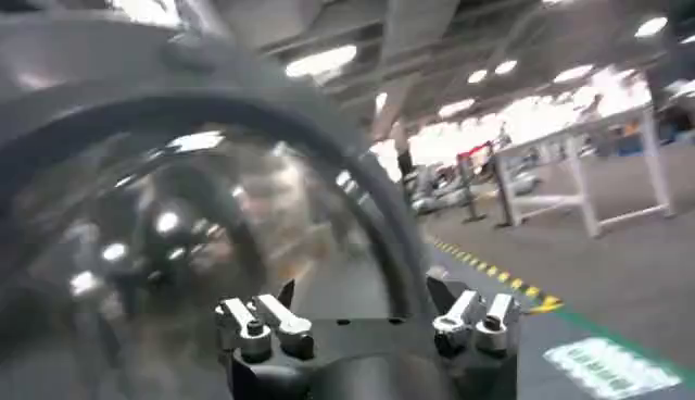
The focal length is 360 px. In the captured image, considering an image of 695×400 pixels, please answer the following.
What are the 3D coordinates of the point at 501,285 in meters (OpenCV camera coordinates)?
(0.865, 0.457, 2.026)

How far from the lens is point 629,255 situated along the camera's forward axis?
1853mm

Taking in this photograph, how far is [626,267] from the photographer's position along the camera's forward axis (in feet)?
5.581

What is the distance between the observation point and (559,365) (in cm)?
109.8

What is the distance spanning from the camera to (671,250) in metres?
1.757

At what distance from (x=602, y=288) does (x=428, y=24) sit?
627.2 centimetres

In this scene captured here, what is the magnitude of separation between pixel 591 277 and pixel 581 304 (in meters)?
0.348

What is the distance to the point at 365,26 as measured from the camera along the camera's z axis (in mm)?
6606

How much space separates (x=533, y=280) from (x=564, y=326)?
0.621 m

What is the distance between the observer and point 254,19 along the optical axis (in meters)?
5.340

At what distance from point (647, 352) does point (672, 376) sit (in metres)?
0.126

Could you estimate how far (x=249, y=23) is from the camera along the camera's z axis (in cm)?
542.7

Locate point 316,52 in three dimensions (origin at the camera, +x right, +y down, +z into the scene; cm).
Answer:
(-62.6, -296.8, 699.5)

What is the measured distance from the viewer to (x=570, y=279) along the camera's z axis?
5.829 feet

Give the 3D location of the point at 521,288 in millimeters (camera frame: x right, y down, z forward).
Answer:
(905, 438, 1864)

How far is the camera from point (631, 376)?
0.944m

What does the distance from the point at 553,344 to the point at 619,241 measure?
4.365 ft
